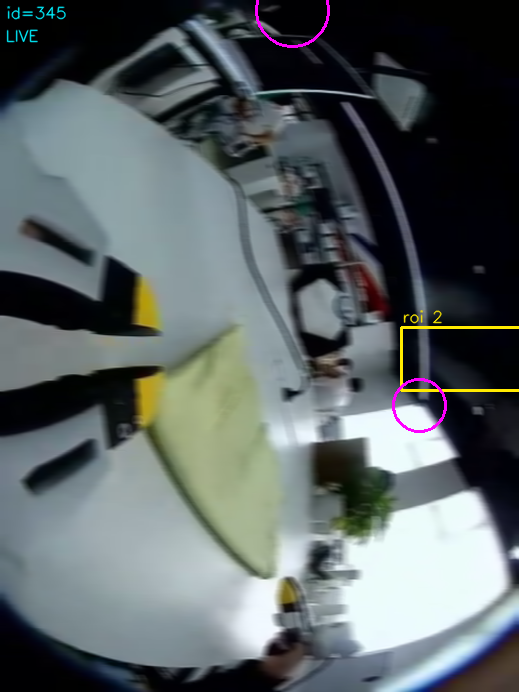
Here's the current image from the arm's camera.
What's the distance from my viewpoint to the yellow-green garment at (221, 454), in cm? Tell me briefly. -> It's 23.0 cm away.
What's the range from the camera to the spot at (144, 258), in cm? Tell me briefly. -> Its depth is about 16.2 cm.
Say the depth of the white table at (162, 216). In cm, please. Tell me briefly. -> Maybe 18.4 cm.
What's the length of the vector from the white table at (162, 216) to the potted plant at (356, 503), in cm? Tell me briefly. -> Best guess: 104.7 cm.
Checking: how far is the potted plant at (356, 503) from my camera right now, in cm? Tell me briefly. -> Close to 72.6 cm.
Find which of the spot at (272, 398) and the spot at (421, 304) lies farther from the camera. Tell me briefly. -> The spot at (421, 304) is farther.
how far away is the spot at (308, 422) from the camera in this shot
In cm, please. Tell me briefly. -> 91.8 cm from the camera.
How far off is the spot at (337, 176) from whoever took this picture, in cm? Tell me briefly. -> I'd estimate 408.1 cm.
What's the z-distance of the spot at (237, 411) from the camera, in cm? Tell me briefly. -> Looks like 28.0 cm.
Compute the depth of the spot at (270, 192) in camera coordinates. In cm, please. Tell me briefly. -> Approximately 298.2 cm.
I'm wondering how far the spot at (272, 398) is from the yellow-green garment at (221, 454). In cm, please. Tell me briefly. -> roughly 24.4 cm
